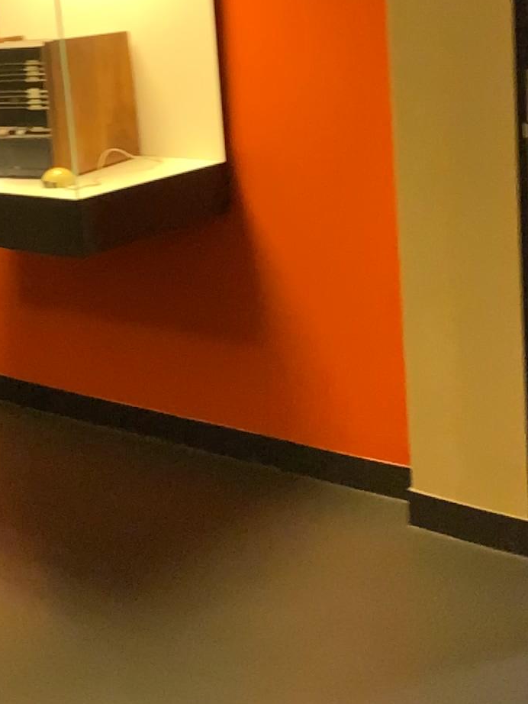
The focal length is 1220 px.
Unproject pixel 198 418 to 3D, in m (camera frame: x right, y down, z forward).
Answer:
(-0.20, 0.20, 3.77)

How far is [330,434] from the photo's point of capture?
3.49 meters

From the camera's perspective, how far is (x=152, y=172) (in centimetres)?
318

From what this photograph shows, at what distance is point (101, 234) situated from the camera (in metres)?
3.12

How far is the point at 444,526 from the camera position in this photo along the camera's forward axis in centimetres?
314

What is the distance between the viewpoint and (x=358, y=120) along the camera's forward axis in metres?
3.09

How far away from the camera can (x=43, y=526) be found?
10.9 ft

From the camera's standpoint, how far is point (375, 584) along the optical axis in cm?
293

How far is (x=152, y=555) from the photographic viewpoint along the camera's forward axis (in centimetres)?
314

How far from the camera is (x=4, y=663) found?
269cm

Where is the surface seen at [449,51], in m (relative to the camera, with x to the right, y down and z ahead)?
(0.43, -0.69, 2.76)

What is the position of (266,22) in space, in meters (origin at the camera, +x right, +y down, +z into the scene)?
(0.01, -0.88, 3.19)
